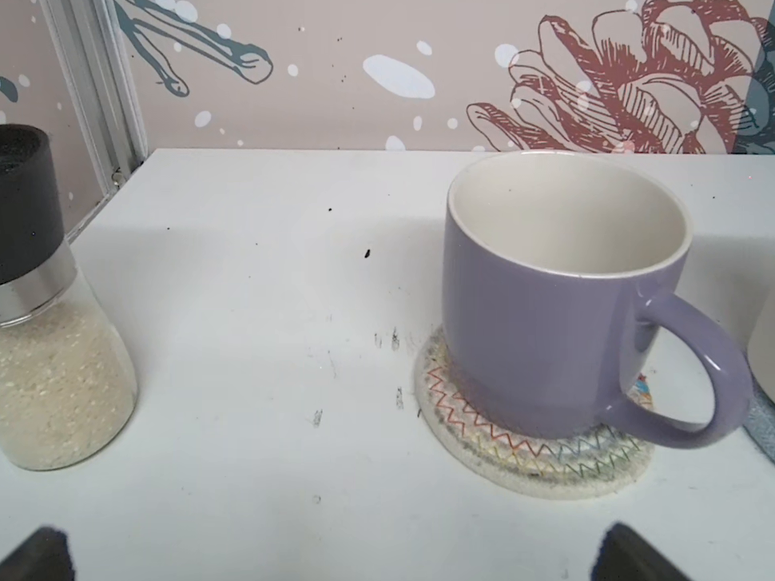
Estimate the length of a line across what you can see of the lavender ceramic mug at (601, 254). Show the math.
Actual size ≈ 10.4 cm
Opposite edges: (591, 426), (607, 159)
Size in the image = √((607 - 591)² + (426 - 159)²) = 267 px
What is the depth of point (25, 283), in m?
0.200
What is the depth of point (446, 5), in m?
0.438
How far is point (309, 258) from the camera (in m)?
0.350
